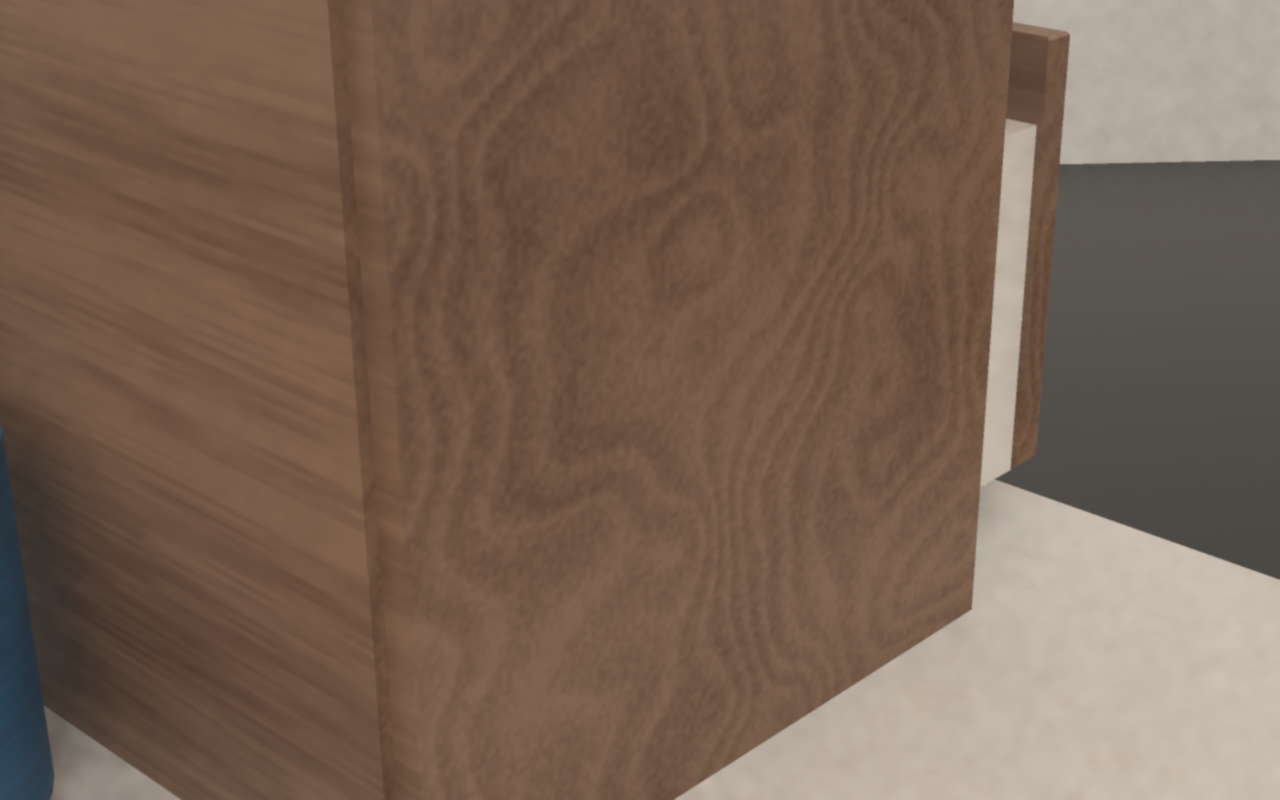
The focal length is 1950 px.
point 304,755 observed depth (m): 0.455
line length point 1045,422 to point 1130,253 (m): 0.808
less depth (point 1130,253 vs point 309,555): point 309,555
depth reading for point 1003,278 (m): 0.609
line length point 304,755 to point 1003,278 (m): 0.274
point 806,28 distance to camera (m): 0.459
